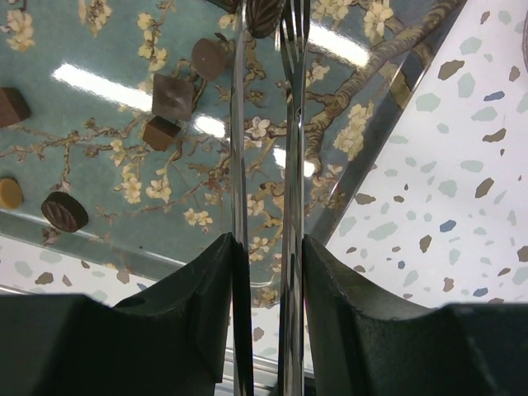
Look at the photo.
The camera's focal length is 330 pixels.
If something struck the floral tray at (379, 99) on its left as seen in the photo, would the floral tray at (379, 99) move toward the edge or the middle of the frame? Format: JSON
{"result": "the edge"}
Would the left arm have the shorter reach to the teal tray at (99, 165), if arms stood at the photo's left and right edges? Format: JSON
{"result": "yes"}
